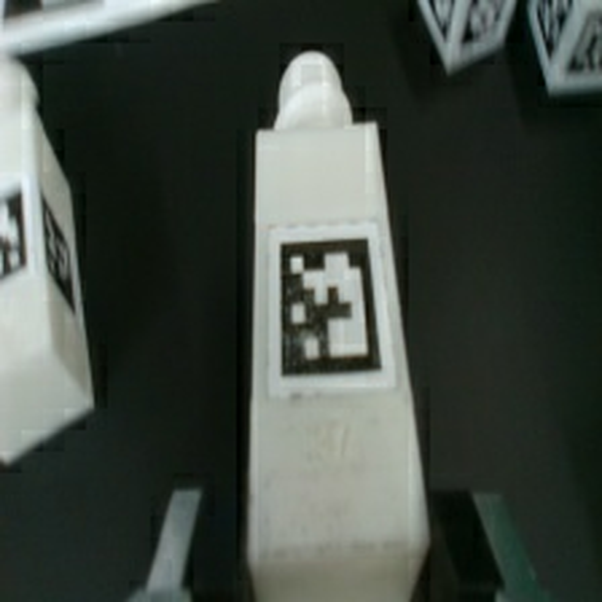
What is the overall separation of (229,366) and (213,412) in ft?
0.037

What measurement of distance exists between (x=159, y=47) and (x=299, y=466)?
166 millimetres

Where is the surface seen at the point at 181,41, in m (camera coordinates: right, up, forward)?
(-0.058, 0.068, 0.201)

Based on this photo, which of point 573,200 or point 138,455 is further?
point 573,200

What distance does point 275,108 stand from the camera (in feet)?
0.628

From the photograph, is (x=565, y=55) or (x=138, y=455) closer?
(x=138, y=455)

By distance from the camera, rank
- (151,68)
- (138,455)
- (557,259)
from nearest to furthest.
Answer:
(138,455) → (557,259) → (151,68)

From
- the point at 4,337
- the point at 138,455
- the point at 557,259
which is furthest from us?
the point at 557,259

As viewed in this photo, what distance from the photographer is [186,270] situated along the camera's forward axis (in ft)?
0.556

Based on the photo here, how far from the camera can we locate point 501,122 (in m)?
0.190

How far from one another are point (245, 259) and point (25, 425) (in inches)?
3.23

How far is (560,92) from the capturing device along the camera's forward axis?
0.195 m

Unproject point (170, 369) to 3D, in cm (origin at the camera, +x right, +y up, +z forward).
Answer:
(-5.0, -1.5, 15.8)

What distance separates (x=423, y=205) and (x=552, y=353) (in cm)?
5.8

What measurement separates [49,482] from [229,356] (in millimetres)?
66

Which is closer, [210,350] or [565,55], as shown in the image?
[210,350]

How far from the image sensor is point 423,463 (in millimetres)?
150

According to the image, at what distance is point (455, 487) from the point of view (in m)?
0.148

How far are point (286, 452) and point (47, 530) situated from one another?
0.370 ft

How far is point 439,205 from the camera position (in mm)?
178

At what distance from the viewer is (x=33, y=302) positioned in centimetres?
13.2

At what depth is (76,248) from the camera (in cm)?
17.1

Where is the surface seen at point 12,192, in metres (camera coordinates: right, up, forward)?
(-0.099, 0.020, 0.143)
